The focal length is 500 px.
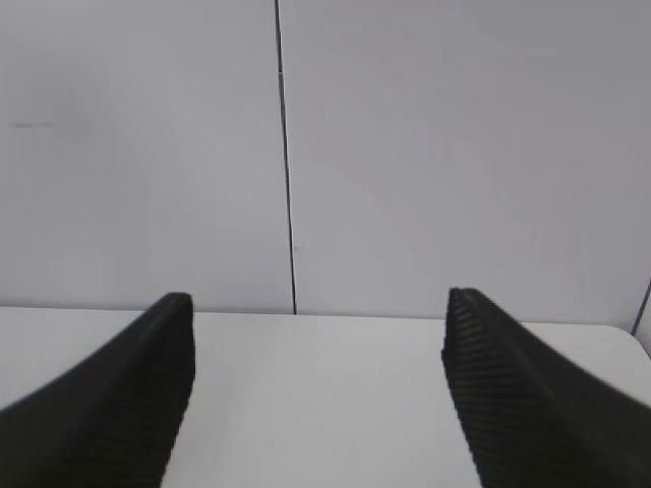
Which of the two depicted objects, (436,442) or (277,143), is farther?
(277,143)

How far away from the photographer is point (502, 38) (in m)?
0.42

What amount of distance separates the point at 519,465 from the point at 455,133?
16.11 inches

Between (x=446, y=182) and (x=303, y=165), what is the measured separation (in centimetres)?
14.1

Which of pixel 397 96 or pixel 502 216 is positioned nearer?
pixel 397 96

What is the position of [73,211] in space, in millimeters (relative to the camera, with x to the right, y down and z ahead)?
(-275, -15, 543)

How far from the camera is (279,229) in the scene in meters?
0.53

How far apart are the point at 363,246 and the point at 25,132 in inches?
14.13

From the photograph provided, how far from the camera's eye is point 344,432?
44.5 centimetres

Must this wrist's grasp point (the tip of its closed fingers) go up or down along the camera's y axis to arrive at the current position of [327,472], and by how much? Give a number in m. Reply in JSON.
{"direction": "down", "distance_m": 0.177}

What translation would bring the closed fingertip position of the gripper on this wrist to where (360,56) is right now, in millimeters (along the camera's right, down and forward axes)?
(30, -173, 314)

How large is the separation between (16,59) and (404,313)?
46.7 cm

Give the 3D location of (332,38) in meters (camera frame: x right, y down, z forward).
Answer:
(0.004, -0.161, 0.429)

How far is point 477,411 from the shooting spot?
10.2 centimetres

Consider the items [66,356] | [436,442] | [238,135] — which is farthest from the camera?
[66,356]

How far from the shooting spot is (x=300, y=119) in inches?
18.45

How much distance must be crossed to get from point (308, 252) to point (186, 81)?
212mm

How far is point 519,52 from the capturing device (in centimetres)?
42.4

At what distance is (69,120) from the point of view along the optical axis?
490mm

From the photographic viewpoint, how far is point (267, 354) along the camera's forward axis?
20.83 inches

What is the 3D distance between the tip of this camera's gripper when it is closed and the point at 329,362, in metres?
0.41

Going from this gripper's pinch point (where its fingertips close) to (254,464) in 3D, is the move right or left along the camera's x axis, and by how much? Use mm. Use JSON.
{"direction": "left", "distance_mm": 60}

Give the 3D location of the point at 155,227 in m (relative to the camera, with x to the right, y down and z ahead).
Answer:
(-0.188, 0.002, 0.545)

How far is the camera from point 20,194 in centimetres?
53.7

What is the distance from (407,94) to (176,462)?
14.83 inches

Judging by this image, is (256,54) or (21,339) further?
(21,339)

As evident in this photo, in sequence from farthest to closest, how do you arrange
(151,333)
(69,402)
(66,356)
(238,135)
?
(66,356)
(238,135)
(151,333)
(69,402)
